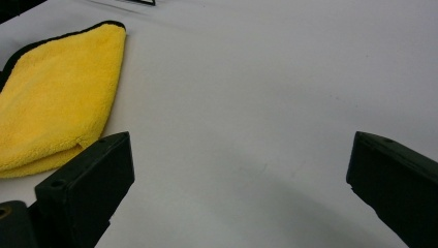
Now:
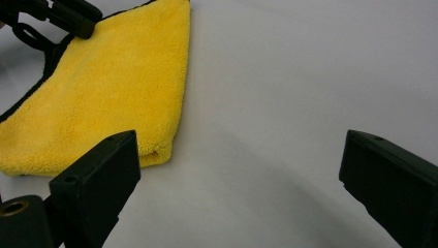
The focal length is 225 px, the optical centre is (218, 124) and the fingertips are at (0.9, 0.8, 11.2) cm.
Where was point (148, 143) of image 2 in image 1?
[70, 137]
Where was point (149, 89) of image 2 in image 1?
[81, 99]
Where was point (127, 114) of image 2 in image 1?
[60, 120]
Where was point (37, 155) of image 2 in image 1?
out of view
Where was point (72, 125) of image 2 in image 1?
[11, 134]
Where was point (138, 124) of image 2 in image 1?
[67, 126]
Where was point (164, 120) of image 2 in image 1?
[88, 120]
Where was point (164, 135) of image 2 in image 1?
[86, 131]
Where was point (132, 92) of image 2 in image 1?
[67, 103]
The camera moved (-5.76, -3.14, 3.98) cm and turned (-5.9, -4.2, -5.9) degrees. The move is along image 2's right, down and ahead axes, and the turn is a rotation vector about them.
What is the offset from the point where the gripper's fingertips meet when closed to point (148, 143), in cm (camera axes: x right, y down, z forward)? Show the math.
In image 1: (70, 137)
Lens distortion: small
Without the rotation = (70, 137) rotated by (5.9, 4.2, 5.9) degrees = (93, 100)
Disparity in x = 93 - 148 = -55 px
Pixels from centre = 93 - 218 = -125 px
Depth = (focal length × move right - pixels from centre × move ahead) / disparity = (225 × (-5.76) - (-125) × 3.98) / (-55) = (-1296 - (-497.5)) / (-55) = -798.5 / (-55) = 14.5 cm
Right of the camera = (x - centre x) × depth / focal length = (148 - 218) × 14.5 / 225 = -4.5 cm
Down from the camera = (y - centre y) × depth / focal length = (143 - 124) × 14.5 / 225 = 1.2 cm
Offset = (right, down, depth) - fingertips = (-4.5, 1.2, 14.5) - (0.9, 0.8, 11.2) = (-5.4, 0.4, 3.3) cm
Between the fingers? no
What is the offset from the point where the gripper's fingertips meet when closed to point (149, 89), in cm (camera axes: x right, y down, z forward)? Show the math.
In image 1: (81, 99)
Lens distortion: small
Without the rotation = (81, 99) rotated by (5.9, 4.2, 5.9) degrees = (105, 64)
Disparity in x = 105 - 149 = -44 px
Pixels from centre = 105 - 218 = -113 px
Depth = (focal length × move right - pixels from centre × move ahead) / disparity = (225 × (-5.76) - (-113) × 3.98) / (-44) = (-1296 - (-449.74)) / (-44) = -846.26 / (-44) = 19.2 cm
Right of the camera = (x - centre x) × depth / focal length = (149 - 218) × 19.2 / 225 = -5.9 cm
Down from the camera = (y - centre y) × depth / focal length = (89 - 124) × 19.2 / 225 = -3.0 cm
Offset = (right, down, depth) - fingertips = (-5.9, -3.0, 19.2) - (0.9, 0.8, 11.2) = (-6.8, -3.8, 8.0) cm
Between the fingers? no
